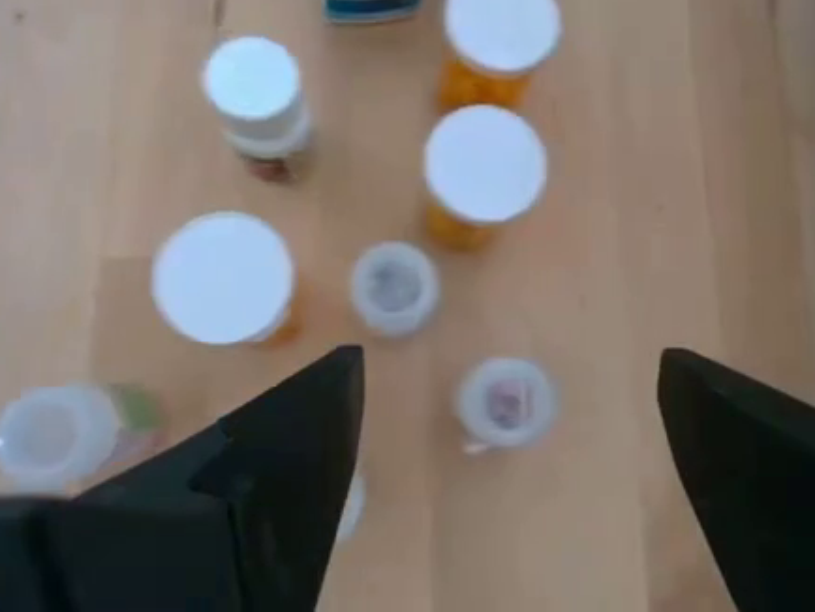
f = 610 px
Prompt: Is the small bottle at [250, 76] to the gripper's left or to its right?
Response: Left.

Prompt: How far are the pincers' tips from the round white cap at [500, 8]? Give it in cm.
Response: 17.0 cm.

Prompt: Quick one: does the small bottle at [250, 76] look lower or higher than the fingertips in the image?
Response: Higher.

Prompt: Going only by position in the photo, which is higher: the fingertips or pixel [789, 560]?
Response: The fingertips.

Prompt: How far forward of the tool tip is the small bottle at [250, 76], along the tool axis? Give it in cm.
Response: 12.5 cm.

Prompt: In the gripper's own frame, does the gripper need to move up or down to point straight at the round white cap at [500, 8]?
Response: Up.

